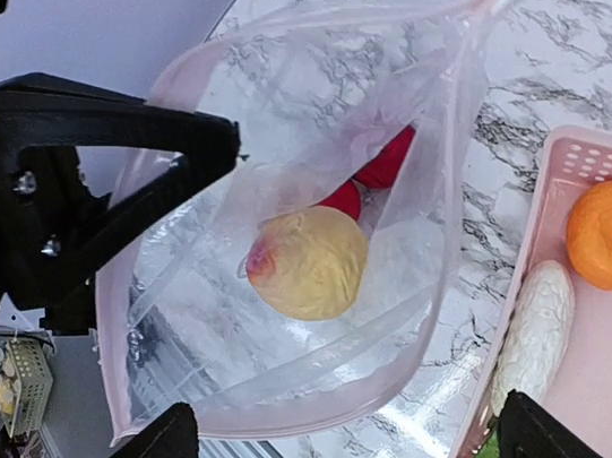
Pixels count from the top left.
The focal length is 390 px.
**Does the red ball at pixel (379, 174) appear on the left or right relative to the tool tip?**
Pretty sure it's right.

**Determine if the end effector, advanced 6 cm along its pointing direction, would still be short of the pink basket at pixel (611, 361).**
yes

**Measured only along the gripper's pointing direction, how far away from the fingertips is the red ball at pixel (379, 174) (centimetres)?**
About 27 cm along the axis.

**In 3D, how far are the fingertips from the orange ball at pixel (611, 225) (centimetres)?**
Estimated at 25 cm.

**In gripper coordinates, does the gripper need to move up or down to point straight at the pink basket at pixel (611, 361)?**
It's down in the gripper's frame.

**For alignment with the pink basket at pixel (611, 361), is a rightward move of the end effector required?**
yes

